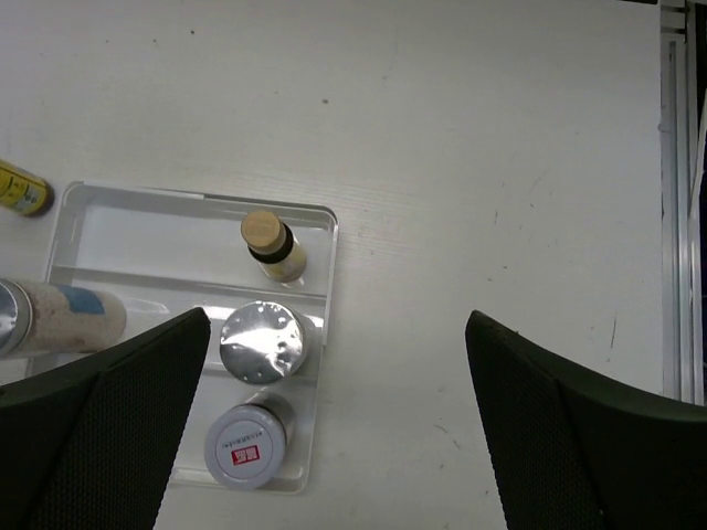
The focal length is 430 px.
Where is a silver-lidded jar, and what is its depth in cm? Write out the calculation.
Location: (268, 339)
Endpoints: (227, 318), (299, 366)
Span in the image = sqrt((299 - 227)**2 + (366 - 318)**2) = 87 px
Real span ~ 5.8 cm
Distance from the camera = focal length * real span / span in the image = 430 * 5.8 / 87 = 28.7 cm
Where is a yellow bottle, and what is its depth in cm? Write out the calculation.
Location: (25, 193)
Endpoints: (13, 209), (30, 173)
Span in the image = sqrt((30 - 13)**2 + (209 - 173)**2) = 40 px
Real span ~ 3.9 cm
Distance from the camera = focal length * real span / span in the image = 430 * 3.9 / 40 = 41.9 cm
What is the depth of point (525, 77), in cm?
50.0
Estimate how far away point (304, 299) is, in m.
0.447
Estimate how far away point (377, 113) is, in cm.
48.7
